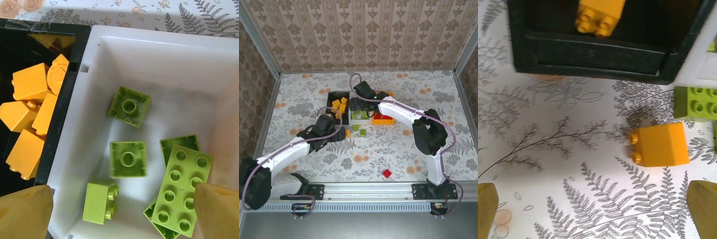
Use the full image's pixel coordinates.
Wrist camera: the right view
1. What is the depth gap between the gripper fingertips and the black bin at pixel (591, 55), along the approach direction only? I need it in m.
0.069 m.
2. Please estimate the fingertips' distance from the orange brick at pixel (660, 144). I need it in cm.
7.7 cm.
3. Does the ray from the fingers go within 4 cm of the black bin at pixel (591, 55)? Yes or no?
No.
